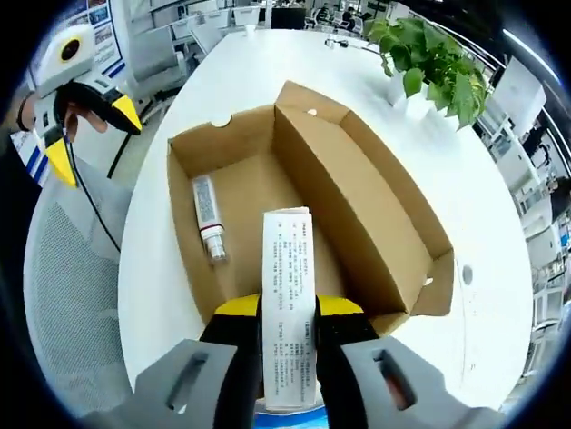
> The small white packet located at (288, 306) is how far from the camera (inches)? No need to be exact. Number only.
4
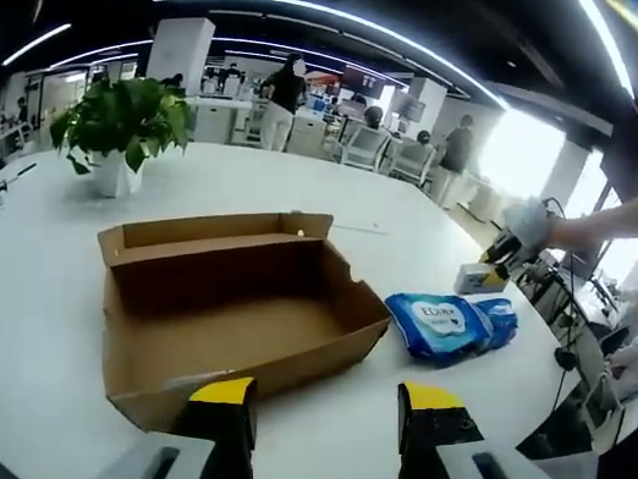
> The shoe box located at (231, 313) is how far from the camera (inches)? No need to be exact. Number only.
13
